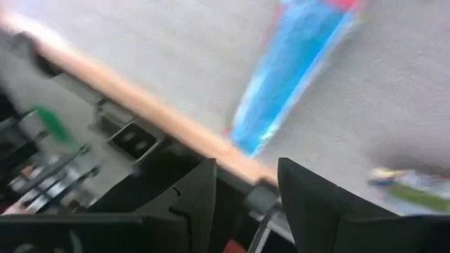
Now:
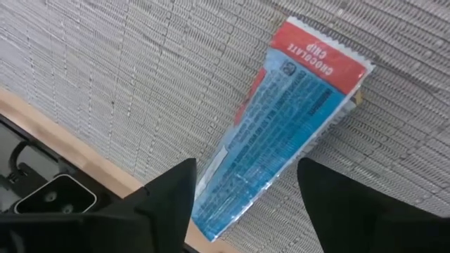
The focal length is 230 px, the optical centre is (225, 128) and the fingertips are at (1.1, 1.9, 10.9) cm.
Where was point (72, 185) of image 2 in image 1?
[140, 129]
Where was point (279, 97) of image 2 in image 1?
[292, 26]
